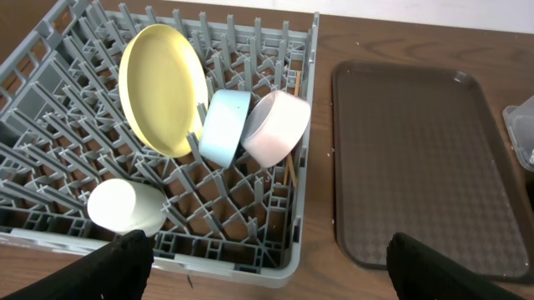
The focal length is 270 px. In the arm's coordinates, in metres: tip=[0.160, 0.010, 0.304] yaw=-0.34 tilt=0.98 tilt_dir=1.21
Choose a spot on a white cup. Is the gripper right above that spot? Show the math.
White cup: at (125, 204)
Going straight down, the gripper lands at: (259, 288)
Gap right in the image ≈ -0.161 m
Gap up in the image ≈ 0.084 m
Image right, in the arm's axes = (cos(yaw), sin(yaw)) = (cos(-0.34), sin(-0.34)) = (0.943, -0.333)
Image up, in the arm's axes = (-sin(yaw), cos(yaw)) = (0.333, 0.943)
Move = gap right * image right + gap up * image up = -0.161 * (0.943, -0.333) + 0.084 * (0.333, 0.943) = (-0.124, 0.133) m
Goal = tip + move = (0.160, 0.010) + (-0.124, 0.133) = (0.036, 0.143) m
Distance to move = sqrt((-0.124)^2 + 0.133^2) = 0.182 m
Lined up (within 0.02 m)? 0.182 >= 0.02, so no
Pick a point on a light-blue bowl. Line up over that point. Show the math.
Light-blue bowl: at (230, 101)
Going straight down, the gripper lands at: (259, 288)
Gap right in the image ≈ -0.044 m
Gap up in the image ≈ 0.215 m
Image right, in the arm's axes = (cos(yaw), sin(yaw)) = (cos(-0.34), sin(-0.34)) = (0.943, -0.333)
Image up, in the arm's axes = (-sin(yaw), cos(yaw)) = (0.333, 0.943)
Move = gap right * image right + gap up * image up = -0.044 * (0.943, -0.333) + 0.215 * (0.333, 0.943) = (0.030, 0.217) m
Goal = tip + move = (0.160, 0.010) + (0.030, 0.217) = (0.190, 0.227) m
Distance to move = sqrt(0.030^2 + 0.217^2) = 0.219 m
Lined up to begin with (within 0.02 m)? 0.219 >= 0.02, so no
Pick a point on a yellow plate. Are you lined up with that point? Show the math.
Yellow plate: at (162, 79)
Going straight down, the gripper lands at: (259, 288)
Gap right in the image ≈ -0.148 m
Gap up in the image ≈ 0.265 m
Image right, in the arm's axes = (cos(yaw), sin(yaw)) = (cos(-0.34), sin(-0.34)) = (0.943, -0.333)
Image up, in the arm's axes = (-sin(yaw), cos(yaw)) = (0.333, 0.943)
Move = gap right * image right + gap up * image up = -0.148 * (0.943, -0.333) + 0.265 * (0.333, 0.943) = (-0.051, 0.299) m
Goal = tip + move = (0.160, 0.010) + (-0.051, 0.299) = (0.109, 0.309) m
Distance to move = sqrt((-0.051)^2 + 0.299^2) = 0.303 m
Lined up (within 0.02 m)? 0.303 >= 0.02, so no
